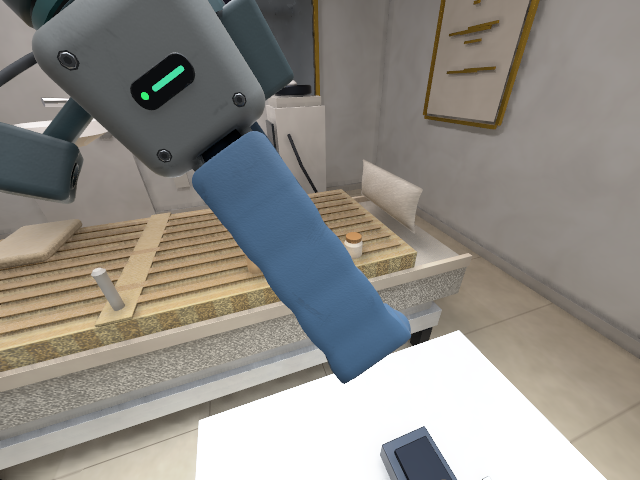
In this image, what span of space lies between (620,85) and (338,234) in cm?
165.6

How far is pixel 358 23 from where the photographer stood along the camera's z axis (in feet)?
9.344

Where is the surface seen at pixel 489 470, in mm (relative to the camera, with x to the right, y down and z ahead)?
(316, 430, 481)

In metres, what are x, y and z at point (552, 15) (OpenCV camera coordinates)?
(1.382, -1.335, 1.536)

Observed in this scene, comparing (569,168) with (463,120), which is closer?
(569,168)

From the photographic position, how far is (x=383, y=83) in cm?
322.6

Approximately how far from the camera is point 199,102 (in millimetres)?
79

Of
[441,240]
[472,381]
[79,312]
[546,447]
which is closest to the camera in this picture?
[546,447]

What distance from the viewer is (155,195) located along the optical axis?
302.8cm

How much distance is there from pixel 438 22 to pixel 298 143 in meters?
1.671

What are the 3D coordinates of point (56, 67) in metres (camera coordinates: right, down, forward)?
(-0.067, -0.044, 0.066)

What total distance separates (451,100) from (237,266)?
232.0cm

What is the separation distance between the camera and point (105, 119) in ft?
0.245

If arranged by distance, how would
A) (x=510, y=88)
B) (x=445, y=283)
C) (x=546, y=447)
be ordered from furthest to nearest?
(x=510, y=88), (x=445, y=283), (x=546, y=447)

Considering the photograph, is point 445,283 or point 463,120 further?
point 463,120

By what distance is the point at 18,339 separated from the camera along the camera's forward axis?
2.476 feet

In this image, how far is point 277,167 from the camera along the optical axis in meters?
0.090

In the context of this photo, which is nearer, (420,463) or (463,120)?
(420,463)

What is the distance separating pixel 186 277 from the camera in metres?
0.961

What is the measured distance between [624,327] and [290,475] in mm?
2079

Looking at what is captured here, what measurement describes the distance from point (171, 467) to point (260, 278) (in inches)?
35.75

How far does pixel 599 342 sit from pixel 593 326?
4.42 inches

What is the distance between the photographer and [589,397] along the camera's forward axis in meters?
1.270
